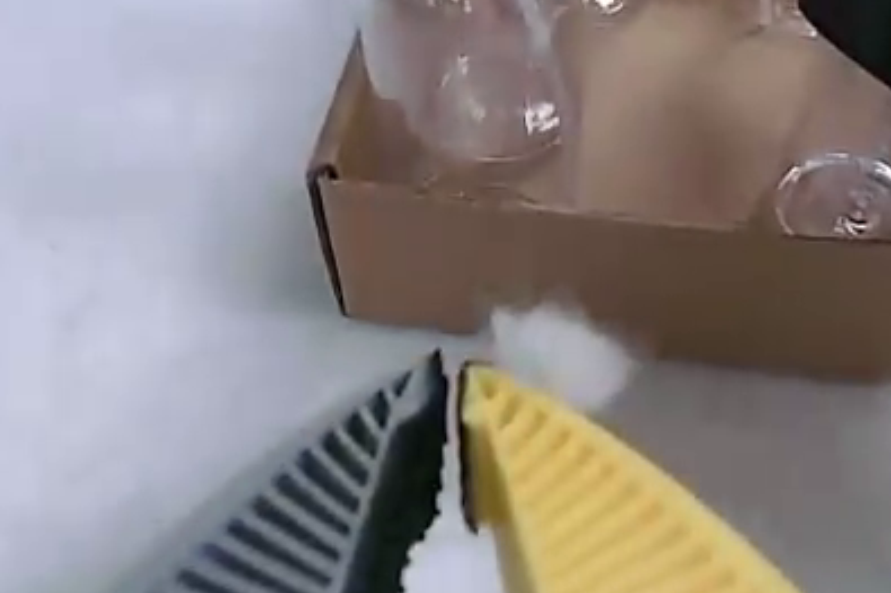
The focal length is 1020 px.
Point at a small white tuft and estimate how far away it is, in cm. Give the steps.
Position in the image: (553, 348)
Edge pixels: (493, 315), (625, 384)
Apparent span = sqrt((625 - 493)**2 + (384 - 315)**2) = 149 px
Physical span ~ 3.2 cm
Depth = focal length * physical span / apparent span = 1020 * 3.2 / 149 = 21.9 cm
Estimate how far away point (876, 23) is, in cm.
17.3
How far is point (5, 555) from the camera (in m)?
0.196
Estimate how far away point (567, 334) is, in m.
0.222
